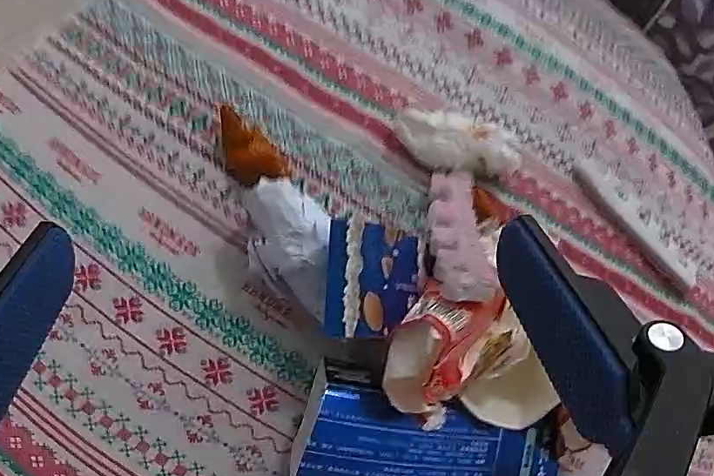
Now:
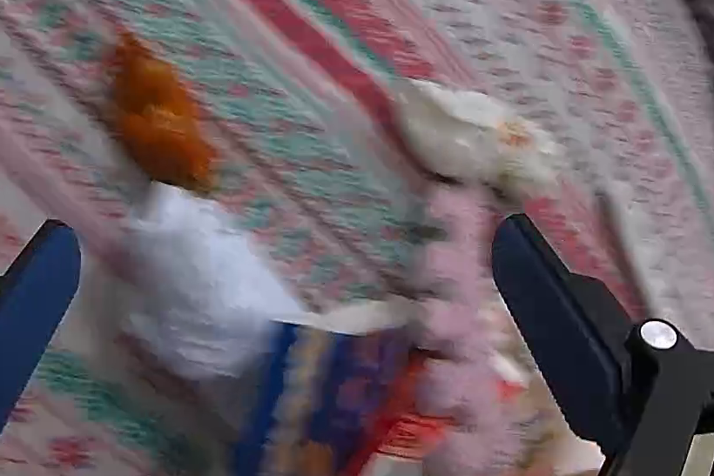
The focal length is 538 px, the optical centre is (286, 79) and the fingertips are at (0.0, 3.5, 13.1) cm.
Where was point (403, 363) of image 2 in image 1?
[425, 262]
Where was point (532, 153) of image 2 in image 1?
[497, 141]
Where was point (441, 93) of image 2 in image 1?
[420, 114]
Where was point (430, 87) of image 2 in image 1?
[414, 112]
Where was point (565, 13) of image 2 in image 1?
[513, 54]
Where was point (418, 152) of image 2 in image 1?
[416, 155]
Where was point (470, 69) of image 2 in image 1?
[447, 104]
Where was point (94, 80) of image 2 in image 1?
[207, 141]
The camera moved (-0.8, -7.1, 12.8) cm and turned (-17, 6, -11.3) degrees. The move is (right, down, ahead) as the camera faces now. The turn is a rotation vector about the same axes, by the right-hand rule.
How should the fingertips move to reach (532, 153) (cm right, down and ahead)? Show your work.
Same point in image 1: (497, 141)
Lens distortion: large, but it mostly cancels out here
With the camera's turn undone = (497, 141) rotated by (17, -6, 11.3) degrees = (434, 15)
Parallax in y = 15 − 153 = -138 px
Pixels from centre = 15 − 79 = -64 px
Depth = (focal length × move down − pixels from centre × move ahead) / parallax = (538 × (-7.1) − (-64) × 12.8) / (-138) = (-3819.8 − (-819.2)) / (-138) = -3000.6 / (-138) = 21.7 cm
Right of the camera ≈ 10.8 cm
Down from the camera ≈ 3.2 cm
From the fingertips = (right, down, depth) − fingertips = (10.8, 3.2, 21.7) − (0.0, 3.5, 13.1) = (10.8, -0.3, 8.6) cm
Between the fingers? no
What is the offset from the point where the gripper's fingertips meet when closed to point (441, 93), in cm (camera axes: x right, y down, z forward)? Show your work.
Same point in image 1: (420, 114)
Lens distortion: small
With the camera's turn undone = (420, 114) rotated by (17, -6, 11.3) degrees = (370, -26)
Parallax in y = -26 − 93 = -119 px
Pixels from centre = -26 − 79 = -105 px
Depth = (focal length × move down − pixels from centre × move ahead) / parallax = (538 × (-7.1) − (-105) × 12.8) / (-119) = (-3819.8 − (-1344)) / (-119) = -2475.8 / (-119) = 20.8 cm
Right of the camera ≈ 6.2 cm
Down from the camera ≈ 0.5 cm
From the fingertips = (right, down, depth) − fingertips = (6.2, 0.5, 20.8) − (0.0, 3.5, 13.1) = (6.2, -3.0, 7.7) cm
Between the fingers? no
